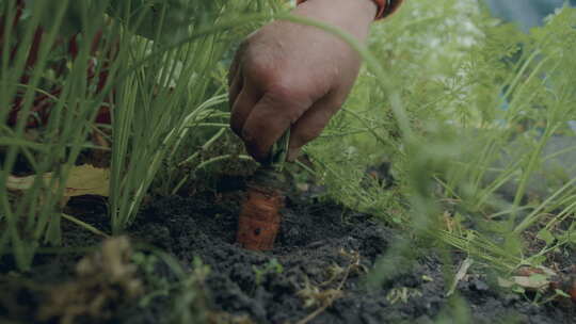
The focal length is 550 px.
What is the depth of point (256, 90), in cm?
40.2
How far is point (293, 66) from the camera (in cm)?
38.9
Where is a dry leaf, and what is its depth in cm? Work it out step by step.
Pixel: (74, 182)
Opposite edges: (6, 182), (109, 180)
Span in pixels = sqrt((109 - 6)**2 + (182 - 180)**2) = 103 px
Actual span ~ 8.3 cm
Distance from the camera = focal length * actual span / span in pixels = 550 * 8.3 / 103 = 44.3 cm
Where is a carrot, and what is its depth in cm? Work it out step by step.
Pixel: (261, 211)
Opposite edges: (253, 249), (270, 168)
Span in pixels = sqrt((270 - 253)**2 + (249 - 168)**2) = 83 px
Actual span ~ 6.5 cm
Distance from the camera = focal length * actual span / span in pixels = 550 * 6.5 / 83 = 43.1 cm
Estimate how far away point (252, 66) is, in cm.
39.6
